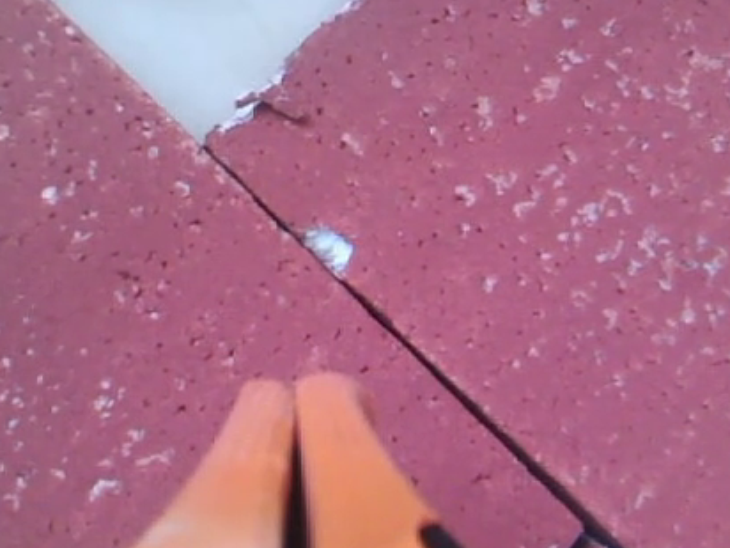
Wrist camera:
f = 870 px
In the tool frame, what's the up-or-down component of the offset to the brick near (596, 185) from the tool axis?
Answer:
0.005 meters up.
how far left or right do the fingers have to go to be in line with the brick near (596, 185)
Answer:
0.071 meters to the right.
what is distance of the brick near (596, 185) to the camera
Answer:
0.207 meters.
